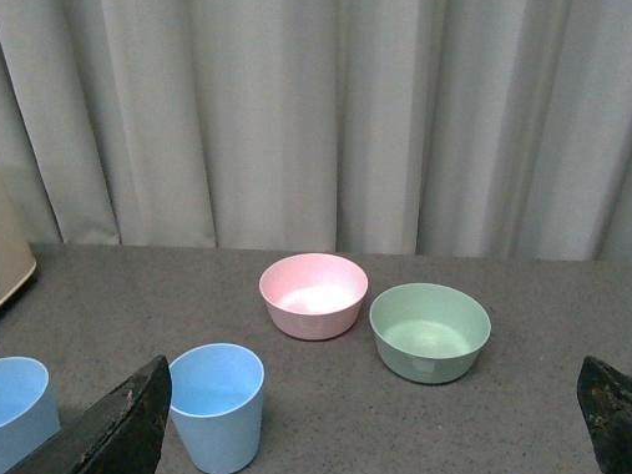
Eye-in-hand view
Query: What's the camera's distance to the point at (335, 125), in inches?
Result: The point at (335, 125) sits about 24.6 in away.
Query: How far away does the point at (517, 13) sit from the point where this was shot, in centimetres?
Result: 55.0 cm from the camera.
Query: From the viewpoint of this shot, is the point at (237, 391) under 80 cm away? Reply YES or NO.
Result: YES
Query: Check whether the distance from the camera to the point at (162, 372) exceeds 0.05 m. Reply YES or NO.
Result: YES
